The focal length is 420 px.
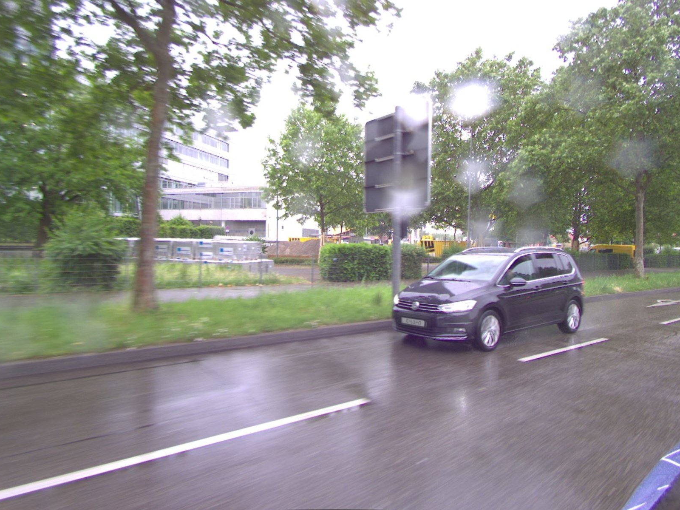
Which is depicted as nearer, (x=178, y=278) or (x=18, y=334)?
(x=18, y=334)

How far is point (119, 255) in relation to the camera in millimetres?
23075

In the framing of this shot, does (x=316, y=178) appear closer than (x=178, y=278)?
No

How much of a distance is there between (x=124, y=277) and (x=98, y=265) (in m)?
2.63

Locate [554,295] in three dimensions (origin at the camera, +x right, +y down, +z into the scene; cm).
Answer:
(388, 69, 767)

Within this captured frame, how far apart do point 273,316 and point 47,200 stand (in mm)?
17873

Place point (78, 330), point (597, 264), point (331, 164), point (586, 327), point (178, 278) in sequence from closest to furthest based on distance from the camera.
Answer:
point (78, 330) < point (586, 327) < point (178, 278) < point (331, 164) < point (597, 264)

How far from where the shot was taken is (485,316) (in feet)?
21.6

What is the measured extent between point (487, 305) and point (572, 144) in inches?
663

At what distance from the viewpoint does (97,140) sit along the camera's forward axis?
37.8 feet

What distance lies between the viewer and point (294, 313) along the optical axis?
8.60 meters

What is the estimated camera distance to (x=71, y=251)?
534 inches

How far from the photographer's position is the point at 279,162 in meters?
32.0

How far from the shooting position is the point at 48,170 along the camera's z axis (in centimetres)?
1708

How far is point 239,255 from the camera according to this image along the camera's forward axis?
2140cm

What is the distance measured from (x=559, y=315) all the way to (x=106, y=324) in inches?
317

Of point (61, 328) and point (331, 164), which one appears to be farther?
point (331, 164)

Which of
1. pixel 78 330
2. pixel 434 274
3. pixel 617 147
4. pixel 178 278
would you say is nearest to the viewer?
pixel 78 330

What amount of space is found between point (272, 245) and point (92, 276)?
3142cm

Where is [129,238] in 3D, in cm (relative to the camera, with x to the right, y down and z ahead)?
(-1359, -105, 2714)

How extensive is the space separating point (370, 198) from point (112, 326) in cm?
784

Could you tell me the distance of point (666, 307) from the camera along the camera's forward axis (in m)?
12.3

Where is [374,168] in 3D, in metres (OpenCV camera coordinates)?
(1.01, -2.45, 12.45)
